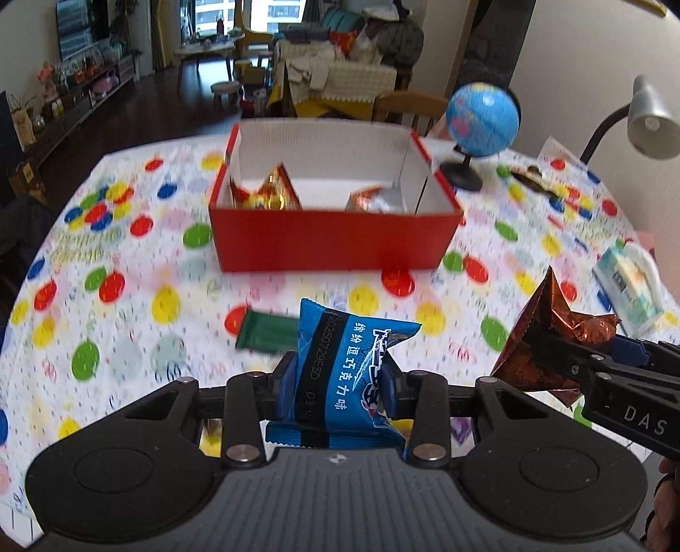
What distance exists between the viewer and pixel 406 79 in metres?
1.78

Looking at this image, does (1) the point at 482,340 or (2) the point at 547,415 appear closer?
(2) the point at 547,415

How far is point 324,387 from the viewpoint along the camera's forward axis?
12.7 centimetres

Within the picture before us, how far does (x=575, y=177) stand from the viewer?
0.60 m

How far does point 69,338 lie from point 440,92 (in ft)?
8.05

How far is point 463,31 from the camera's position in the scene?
1.51m

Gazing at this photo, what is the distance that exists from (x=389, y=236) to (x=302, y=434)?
0.860 feet

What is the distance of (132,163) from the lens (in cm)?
51.0

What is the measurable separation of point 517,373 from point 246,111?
2746mm

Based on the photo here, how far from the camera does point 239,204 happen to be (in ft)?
1.24

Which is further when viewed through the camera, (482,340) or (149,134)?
(149,134)

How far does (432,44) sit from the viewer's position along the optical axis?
161.8cm

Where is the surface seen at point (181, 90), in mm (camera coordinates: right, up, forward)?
(-1669, 2073, 2668)

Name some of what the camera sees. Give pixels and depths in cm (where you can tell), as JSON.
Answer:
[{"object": "blue snack packet", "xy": [344, 364], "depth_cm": 13.1}, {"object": "globe", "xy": [483, 123], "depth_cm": 43.6}, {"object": "silver-orange packet", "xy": [375, 200], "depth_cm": 33.4}, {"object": "green packet", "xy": [266, 336], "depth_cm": 31.9}, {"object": "tissue pack", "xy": [628, 289]}, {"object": "orange-gold packet", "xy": [266, 193], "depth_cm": 38.6}]

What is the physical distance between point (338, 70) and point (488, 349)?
189.5cm

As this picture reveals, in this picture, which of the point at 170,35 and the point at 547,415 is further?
the point at 170,35

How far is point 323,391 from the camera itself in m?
0.13

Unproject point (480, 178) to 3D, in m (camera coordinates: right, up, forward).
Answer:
(0.294, 0.213, 0.580)
